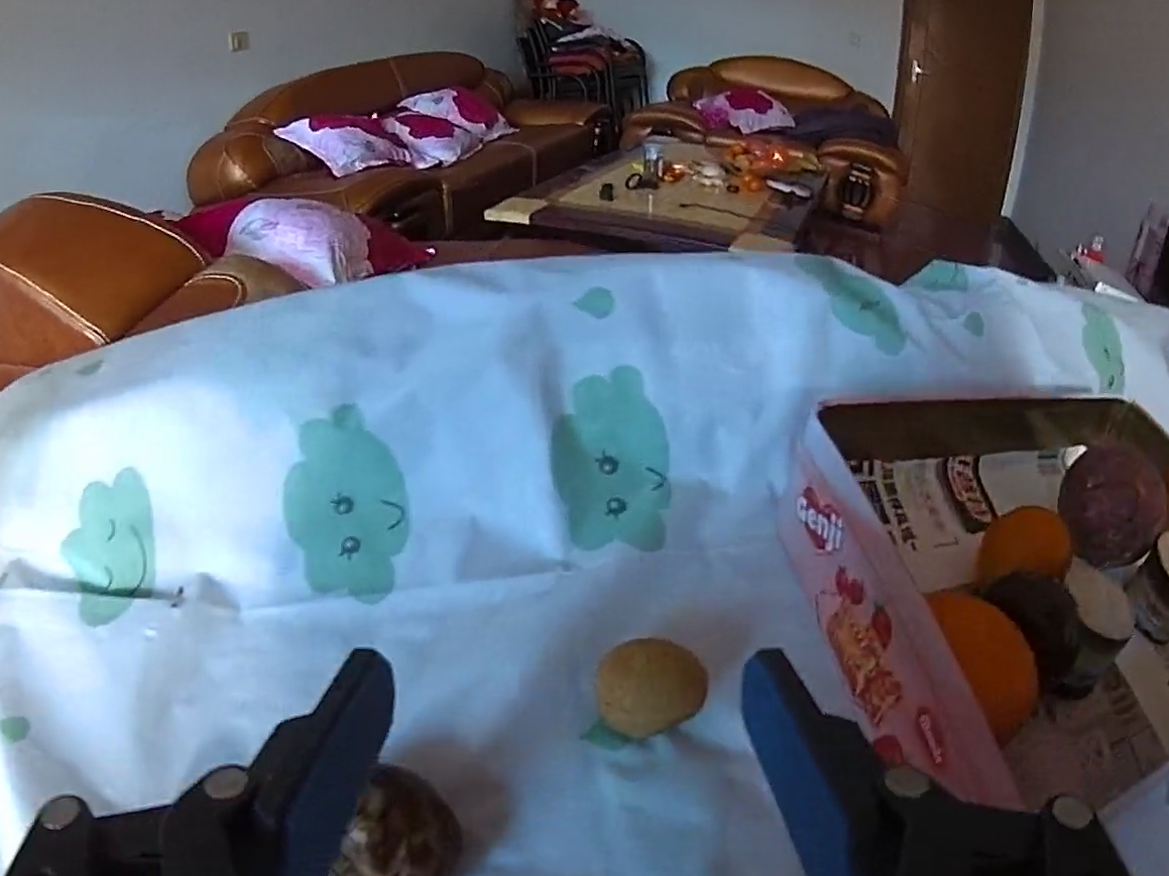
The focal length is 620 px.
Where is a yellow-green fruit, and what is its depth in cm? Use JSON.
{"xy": [647, 682], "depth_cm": 14.7}
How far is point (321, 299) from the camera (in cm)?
21.0
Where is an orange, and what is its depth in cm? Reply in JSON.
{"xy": [988, 646], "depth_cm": 12.6}
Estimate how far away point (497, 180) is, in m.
2.203
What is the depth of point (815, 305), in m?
0.213
